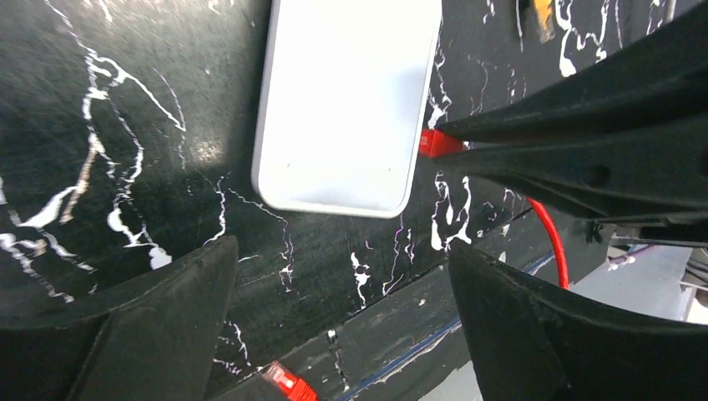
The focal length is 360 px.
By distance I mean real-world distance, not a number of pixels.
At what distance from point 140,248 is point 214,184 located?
42 mm

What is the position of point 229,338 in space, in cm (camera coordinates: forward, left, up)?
(19.5, 6.4, -7.3)

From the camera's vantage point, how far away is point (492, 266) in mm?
109

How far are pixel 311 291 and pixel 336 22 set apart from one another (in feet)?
0.478

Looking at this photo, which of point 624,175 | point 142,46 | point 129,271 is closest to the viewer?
point 624,175

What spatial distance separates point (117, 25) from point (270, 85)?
60mm

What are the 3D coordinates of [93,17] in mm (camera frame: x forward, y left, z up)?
(127, 91, 66)

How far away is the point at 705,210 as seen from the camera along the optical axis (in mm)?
95

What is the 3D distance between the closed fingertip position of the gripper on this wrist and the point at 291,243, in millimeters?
56

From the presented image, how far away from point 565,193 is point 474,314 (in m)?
0.074

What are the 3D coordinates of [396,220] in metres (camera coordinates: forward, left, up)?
(0.232, -0.032, -0.011)

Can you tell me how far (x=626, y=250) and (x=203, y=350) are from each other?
50.9 centimetres

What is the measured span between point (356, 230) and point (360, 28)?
0.117m

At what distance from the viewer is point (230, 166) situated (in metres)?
0.168

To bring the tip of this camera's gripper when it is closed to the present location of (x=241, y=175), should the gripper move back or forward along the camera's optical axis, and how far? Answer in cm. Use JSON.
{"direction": "forward", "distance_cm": 2.2}

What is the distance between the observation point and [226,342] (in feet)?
0.640

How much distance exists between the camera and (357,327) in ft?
0.807

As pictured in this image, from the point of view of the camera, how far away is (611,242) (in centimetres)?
41.6

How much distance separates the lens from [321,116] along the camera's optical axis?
137 mm

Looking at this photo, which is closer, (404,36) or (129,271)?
(404,36)

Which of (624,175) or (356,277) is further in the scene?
(356,277)

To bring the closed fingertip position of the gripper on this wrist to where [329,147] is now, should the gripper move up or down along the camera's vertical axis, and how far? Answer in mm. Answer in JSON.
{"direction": "up", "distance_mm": 40}

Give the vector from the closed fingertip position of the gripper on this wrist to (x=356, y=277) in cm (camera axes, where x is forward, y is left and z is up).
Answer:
(8.0, -0.8, -2.9)

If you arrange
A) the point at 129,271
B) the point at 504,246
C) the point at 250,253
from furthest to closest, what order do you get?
the point at 504,246, the point at 250,253, the point at 129,271

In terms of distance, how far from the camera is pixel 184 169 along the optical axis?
0.518 feet

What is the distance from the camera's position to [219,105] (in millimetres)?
157

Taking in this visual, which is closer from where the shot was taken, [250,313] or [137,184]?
[137,184]
